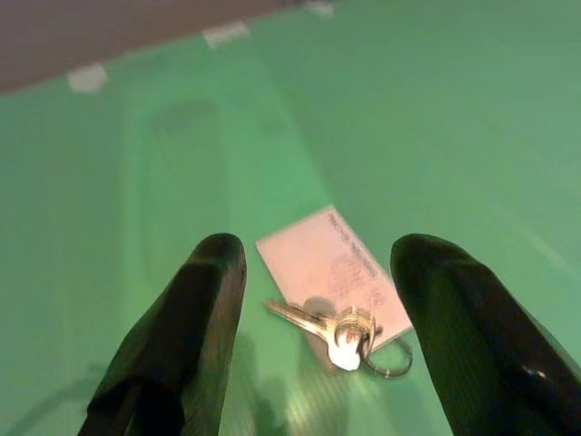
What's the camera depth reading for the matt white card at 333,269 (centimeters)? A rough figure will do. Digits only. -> 21
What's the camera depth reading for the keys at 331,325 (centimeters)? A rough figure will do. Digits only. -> 19
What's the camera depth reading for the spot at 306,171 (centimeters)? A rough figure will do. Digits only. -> 26
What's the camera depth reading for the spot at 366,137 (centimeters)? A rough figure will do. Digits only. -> 28
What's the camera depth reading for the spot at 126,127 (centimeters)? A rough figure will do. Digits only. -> 30
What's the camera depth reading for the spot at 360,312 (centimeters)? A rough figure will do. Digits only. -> 19
